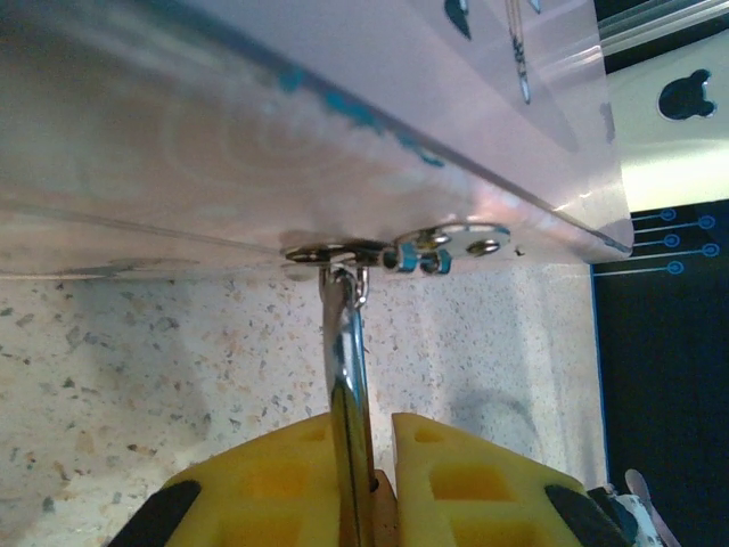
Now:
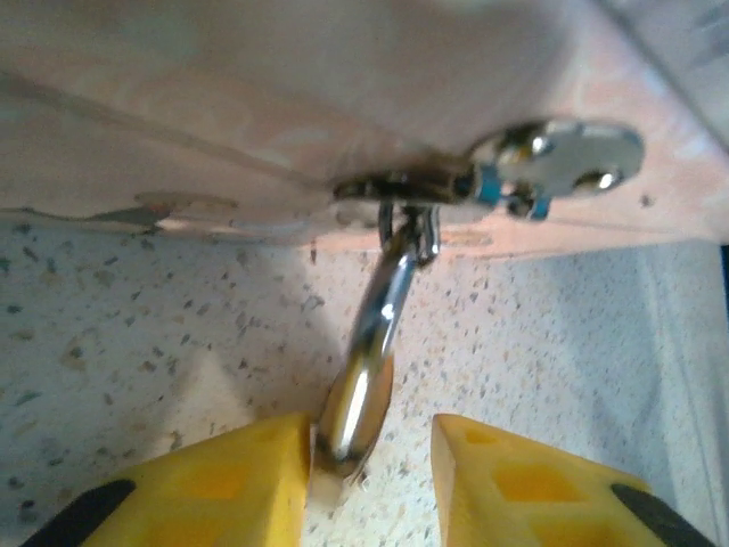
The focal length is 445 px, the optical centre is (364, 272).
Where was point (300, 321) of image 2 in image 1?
[146, 343]
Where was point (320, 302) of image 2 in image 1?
[173, 324]
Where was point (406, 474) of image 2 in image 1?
hidden
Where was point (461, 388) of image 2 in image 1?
hidden
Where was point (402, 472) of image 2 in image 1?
hidden
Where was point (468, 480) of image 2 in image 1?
on the gripper
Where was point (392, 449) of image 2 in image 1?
hidden
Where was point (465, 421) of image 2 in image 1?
on the gripper
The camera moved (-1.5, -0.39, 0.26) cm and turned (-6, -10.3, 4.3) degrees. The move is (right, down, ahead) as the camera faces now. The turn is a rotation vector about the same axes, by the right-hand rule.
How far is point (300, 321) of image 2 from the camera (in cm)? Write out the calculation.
Match in image 1: (146, 343)
Lens distortion: small
Without the rotation = (146, 343) rotated by (6, 10.3, -4.3) degrees = (244, 305)
Shift in x = 244 - 300 = -56 px
Pixels from centre = 244 - 364 = -120 px
Depth = (focal length * move right - pixels from centre * move ahead) / shift = (445 * (-1.5) - (-120) * 0.26) / (-56) = (-667.5 - (-31.2)) / (-56) = -636.3 / (-56) = 11.4 cm
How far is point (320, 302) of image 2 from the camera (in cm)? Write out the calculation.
Match in image 1: (173, 324)
Lens distortion: small
Without the rotation = (173, 324) rotated by (6, 10.3, -4.3) degrees = (265, 286)
Shift in x = 265 - 320 = -55 px
Pixels from centre = 265 - 364 = -99 px
Depth = (focal length * move right - pixels from centre * move ahead) / shift = (445 * (-1.5) - (-99) * 0.26) / (-55) = (-667.5 - (-25.74)) / (-55) = -641.76 / (-55) = 11.7 cm
